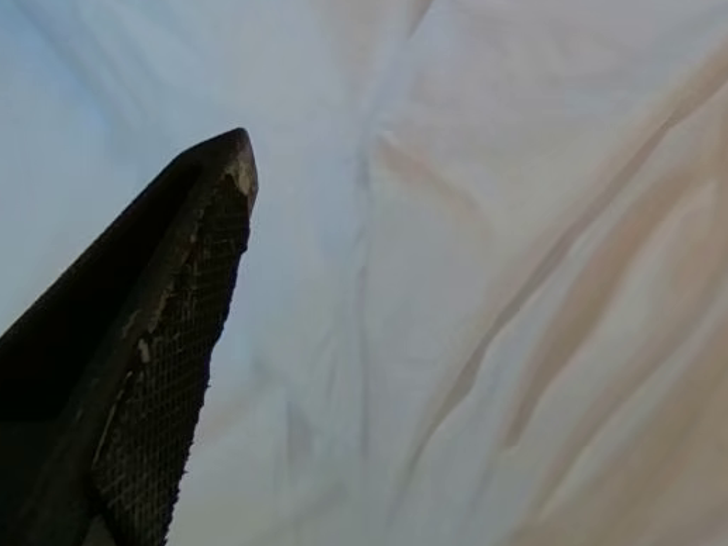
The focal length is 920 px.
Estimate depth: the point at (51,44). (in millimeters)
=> About 543 millimeters.
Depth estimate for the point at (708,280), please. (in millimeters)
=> About 261 millimeters.
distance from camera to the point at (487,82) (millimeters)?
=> About 332 millimeters.
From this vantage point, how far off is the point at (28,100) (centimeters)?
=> About 51.8 centimeters.
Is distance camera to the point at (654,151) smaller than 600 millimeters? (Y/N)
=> Y.
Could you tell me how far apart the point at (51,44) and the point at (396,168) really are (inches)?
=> About 12.1 inches.
